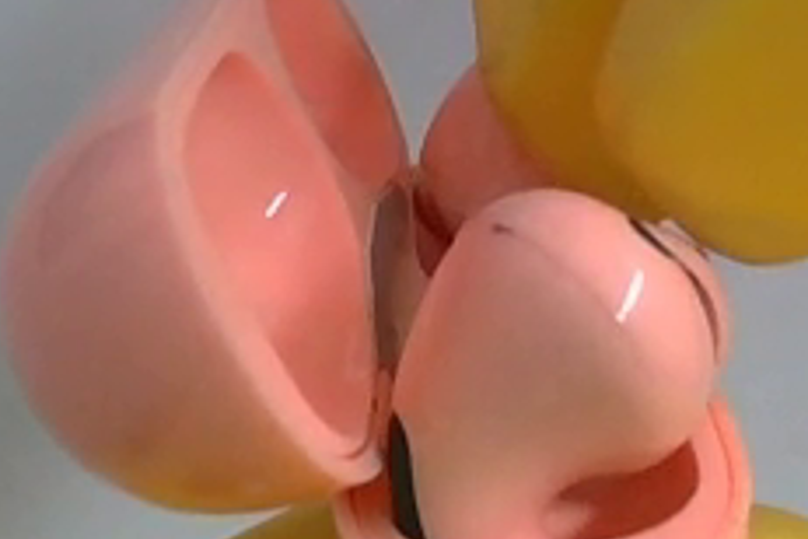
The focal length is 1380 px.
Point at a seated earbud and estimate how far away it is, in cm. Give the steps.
Location: (568, 344)
Endpoints: (409, 331), (684, 444)
Size in pixels = sqrt((684 - 409)**2 + (444 - 331)**2) = 297 px
True size ~ 1.5 cm
Distance from the camera = focal length * true size / size in pixels = 1380 * 1.5 / 297 = 7.0 cm
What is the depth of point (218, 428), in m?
0.066
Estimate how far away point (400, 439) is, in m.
0.070
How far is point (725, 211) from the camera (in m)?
0.075
